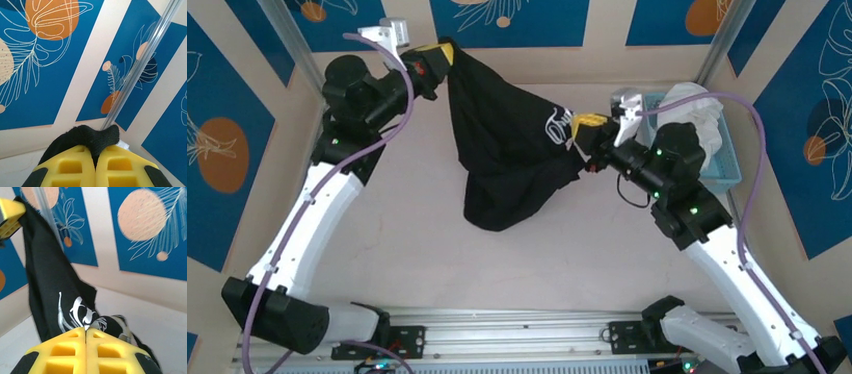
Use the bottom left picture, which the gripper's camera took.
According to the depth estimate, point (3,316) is 74 centimeters from the camera.
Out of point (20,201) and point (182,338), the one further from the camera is point (182,338).
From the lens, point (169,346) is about 49 centimeters away.
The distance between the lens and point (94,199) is 61 centimeters.
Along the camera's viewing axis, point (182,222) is 47 centimeters out.
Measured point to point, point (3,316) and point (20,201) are 67 centimeters apart.
